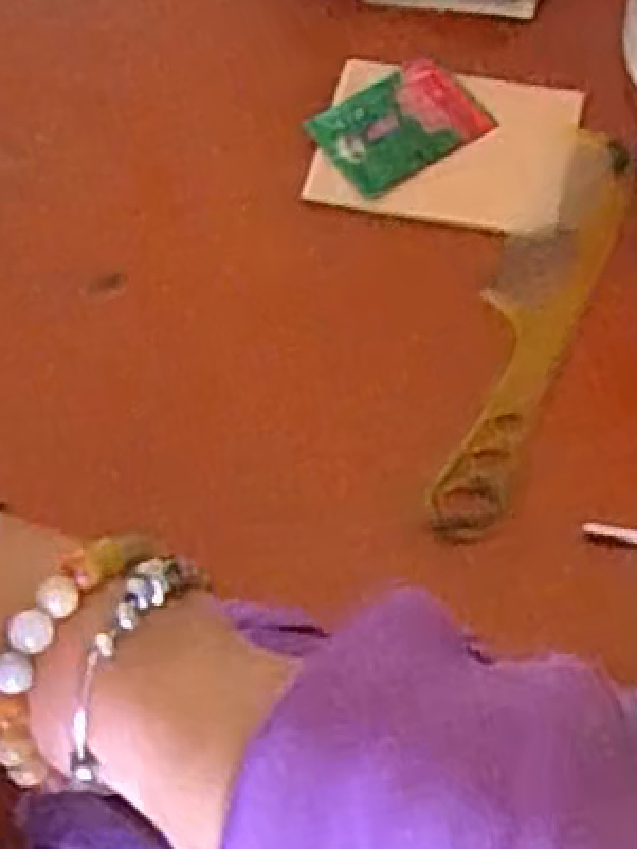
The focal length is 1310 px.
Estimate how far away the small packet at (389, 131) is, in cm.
64.8
